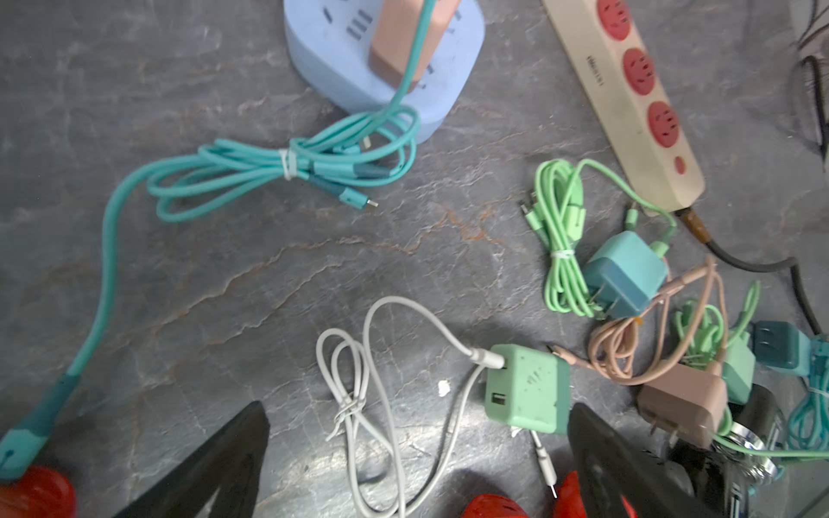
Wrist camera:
[request] Vertical direction only, in the image: which way is the green adapter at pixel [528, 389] from the beige power strip, up or down?
[reply] Down
[request] In this wrist photo, which way must the beige power strip be shifted sideways to sit at the horizontal centre?
[reply] Left
[request] Would the green adapter be too wide for fingers opened to 2 centimeters?
[reply] Yes
